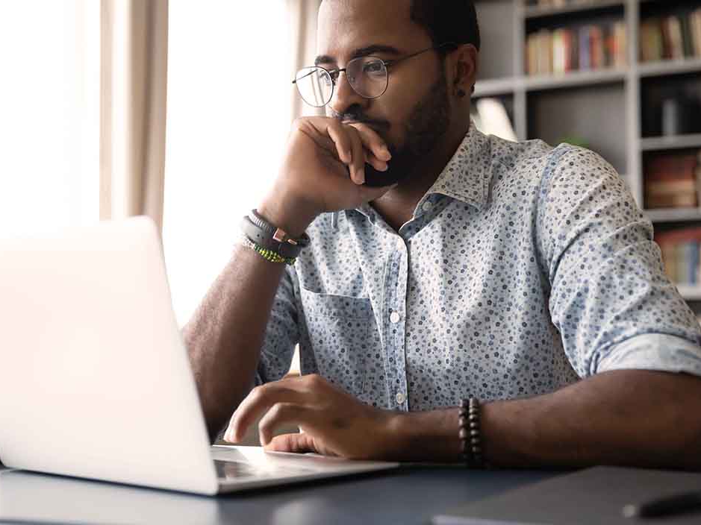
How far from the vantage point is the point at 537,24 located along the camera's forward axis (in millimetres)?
4277

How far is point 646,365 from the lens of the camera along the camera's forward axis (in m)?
1.00

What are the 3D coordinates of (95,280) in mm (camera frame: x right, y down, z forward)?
(-216, 15, 771)

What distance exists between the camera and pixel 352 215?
1.57 metres

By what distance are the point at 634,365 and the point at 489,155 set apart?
60 centimetres

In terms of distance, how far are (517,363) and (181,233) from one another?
1700mm

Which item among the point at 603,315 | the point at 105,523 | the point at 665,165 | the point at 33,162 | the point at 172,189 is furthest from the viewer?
the point at 665,165

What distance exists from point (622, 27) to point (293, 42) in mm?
1551

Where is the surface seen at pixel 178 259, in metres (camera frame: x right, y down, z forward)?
(-0.54, -0.01, 2.85)

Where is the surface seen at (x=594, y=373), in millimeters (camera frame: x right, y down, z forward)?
(311, 141, 1165)

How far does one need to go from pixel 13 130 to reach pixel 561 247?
5.02ft

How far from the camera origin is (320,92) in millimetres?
1551

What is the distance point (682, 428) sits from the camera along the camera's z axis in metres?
0.97

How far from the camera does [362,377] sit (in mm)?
1523

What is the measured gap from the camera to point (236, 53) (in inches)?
123

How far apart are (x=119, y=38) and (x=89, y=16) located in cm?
10

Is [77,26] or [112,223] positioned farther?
[77,26]

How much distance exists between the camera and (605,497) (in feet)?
2.20

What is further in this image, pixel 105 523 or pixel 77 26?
pixel 77 26

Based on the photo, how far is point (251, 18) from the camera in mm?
3212

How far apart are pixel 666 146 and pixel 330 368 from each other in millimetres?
2797

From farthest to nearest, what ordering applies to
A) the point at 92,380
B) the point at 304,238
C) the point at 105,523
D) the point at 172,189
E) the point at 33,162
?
the point at 172,189 → the point at 33,162 → the point at 304,238 → the point at 92,380 → the point at 105,523

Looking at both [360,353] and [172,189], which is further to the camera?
[172,189]
